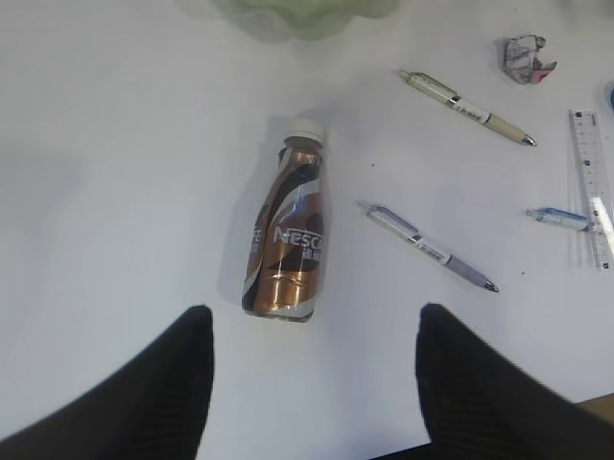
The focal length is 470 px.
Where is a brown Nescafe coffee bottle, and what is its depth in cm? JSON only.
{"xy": [280, 287], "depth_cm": 35.0}
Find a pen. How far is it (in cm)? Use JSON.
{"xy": [420, 81], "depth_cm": 44.0}
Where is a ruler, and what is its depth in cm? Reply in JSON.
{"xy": [585, 128], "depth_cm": 46.4}
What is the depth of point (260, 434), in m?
0.392
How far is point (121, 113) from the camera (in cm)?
40.5
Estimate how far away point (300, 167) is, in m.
0.378
